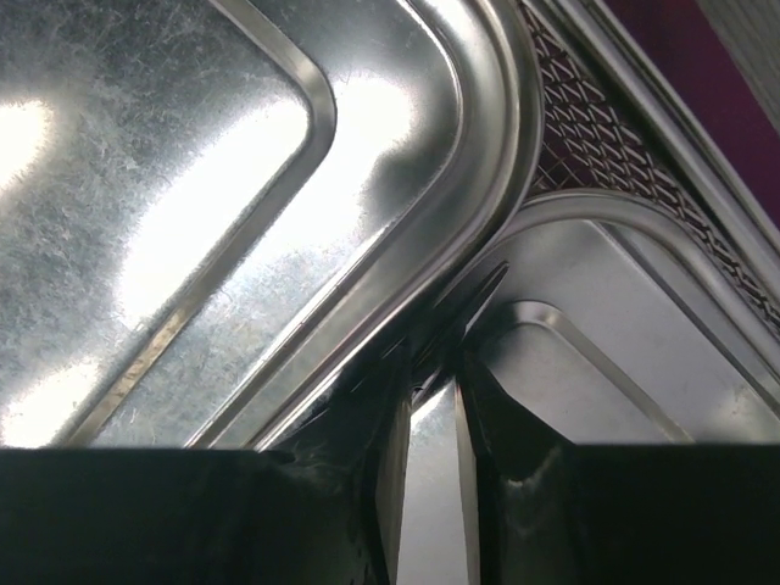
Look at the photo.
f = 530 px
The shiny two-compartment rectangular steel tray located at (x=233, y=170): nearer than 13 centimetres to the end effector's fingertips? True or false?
True
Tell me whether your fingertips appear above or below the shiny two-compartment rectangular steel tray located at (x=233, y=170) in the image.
Below
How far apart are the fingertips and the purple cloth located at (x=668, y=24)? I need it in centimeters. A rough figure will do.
11 centimetres
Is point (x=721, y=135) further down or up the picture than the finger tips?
Up
